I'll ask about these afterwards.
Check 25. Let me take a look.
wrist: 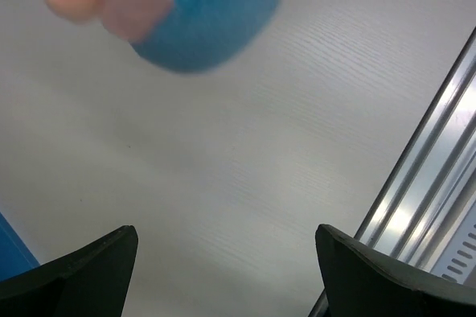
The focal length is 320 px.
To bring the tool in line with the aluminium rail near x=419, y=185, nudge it right.
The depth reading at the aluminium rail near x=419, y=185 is 340 millimeters.
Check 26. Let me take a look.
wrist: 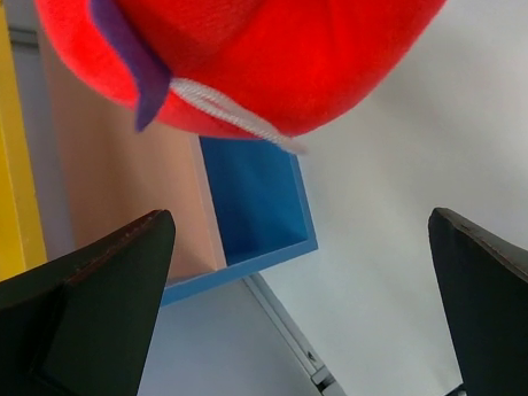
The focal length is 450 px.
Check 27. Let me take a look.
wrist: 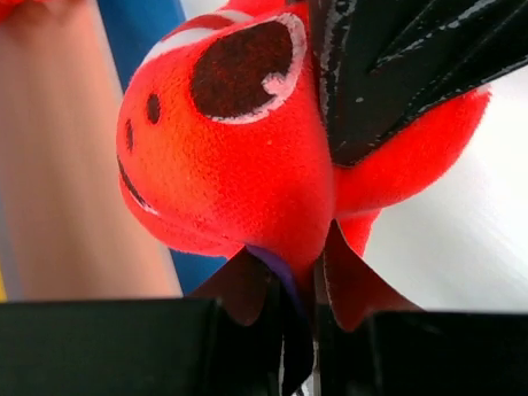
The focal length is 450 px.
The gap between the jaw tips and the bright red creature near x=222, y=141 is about 67 millimeters.
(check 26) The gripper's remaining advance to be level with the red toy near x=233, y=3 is 12 millimeters.
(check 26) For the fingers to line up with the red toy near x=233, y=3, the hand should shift 15 millimeters left.
